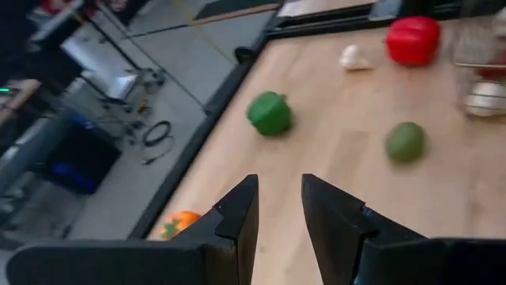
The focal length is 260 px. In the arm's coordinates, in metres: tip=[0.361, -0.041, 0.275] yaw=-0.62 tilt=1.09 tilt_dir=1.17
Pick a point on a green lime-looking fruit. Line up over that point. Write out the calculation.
Green lime-looking fruit: at (405, 145)
Going straight down, the gripper lands: below the image
Offset right in the image ≈ 0.116 m
Offset up in the image ≈ 0.174 m
Image right, in the arm's axes = (cos(yaw), sin(yaw)) = (cos(-0.62), sin(-0.62)) = (0.814, -0.581)
Image up, in the arm's axes = (-sin(yaw), cos(yaw)) = (0.581, 0.814)
Move = offset right * image right + offset up * image up = 0.116 * (0.814, -0.581) + 0.174 * (0.581, 0.814) = (0.196, 0.074) m
Goal = tip + move = (0.361, -0.041) + (0.196, 0.074) = (0.557, 0.033) m
Length of the move = sqrt(0.196^2 + 0.074^2) = 0.210 m
Lined up before moving (within 0.02 m)? 0.210 >= 0.02, so no
